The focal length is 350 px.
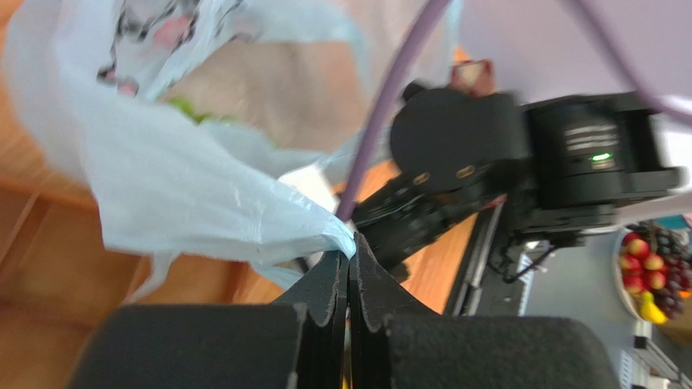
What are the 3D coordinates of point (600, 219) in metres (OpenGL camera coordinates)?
(0.149, -0.013, -0.207)

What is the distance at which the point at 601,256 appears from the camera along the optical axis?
0.783 metres

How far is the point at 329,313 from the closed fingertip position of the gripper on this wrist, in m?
0.077

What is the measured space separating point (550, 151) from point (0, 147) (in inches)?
16.67

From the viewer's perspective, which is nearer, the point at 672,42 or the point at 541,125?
the point at 541,125

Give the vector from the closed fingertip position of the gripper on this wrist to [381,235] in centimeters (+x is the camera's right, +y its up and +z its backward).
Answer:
(2.2, -0.8, -10.0)

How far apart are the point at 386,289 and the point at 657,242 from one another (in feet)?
3.090

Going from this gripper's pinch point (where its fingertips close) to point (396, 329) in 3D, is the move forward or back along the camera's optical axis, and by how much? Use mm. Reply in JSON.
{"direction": "back", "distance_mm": 115}

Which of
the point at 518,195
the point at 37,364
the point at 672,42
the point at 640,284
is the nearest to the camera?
the point at 518,195

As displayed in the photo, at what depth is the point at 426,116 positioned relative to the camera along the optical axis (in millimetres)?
178

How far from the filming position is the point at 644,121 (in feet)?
0.678

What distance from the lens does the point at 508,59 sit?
707 millimetres

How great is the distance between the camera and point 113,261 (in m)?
0.313

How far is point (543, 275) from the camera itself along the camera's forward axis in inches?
25.72

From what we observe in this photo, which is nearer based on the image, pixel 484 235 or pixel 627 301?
pixel 484 235

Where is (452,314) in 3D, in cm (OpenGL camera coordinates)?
(15.2, -17.5, -52.4)

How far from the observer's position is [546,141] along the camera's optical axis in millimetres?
214

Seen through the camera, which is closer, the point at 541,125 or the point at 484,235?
the point at 541,125

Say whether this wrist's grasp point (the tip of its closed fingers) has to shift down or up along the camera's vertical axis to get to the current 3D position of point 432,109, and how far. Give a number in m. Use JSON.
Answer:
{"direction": "up", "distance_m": 0.064}

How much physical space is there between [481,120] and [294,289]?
0.417ft

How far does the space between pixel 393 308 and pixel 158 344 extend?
0.177ft

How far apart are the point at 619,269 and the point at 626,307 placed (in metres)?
0.090

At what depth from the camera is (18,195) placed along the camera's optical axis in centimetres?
26.6

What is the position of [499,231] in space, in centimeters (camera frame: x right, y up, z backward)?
(25.8, -5.8, -60.7)

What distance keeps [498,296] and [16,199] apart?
609 millimetres

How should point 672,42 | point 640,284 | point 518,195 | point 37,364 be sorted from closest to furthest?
point 518,195
point 37,364
point 672,42
point 640,284

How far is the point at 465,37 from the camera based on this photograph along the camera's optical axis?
27.54 inches
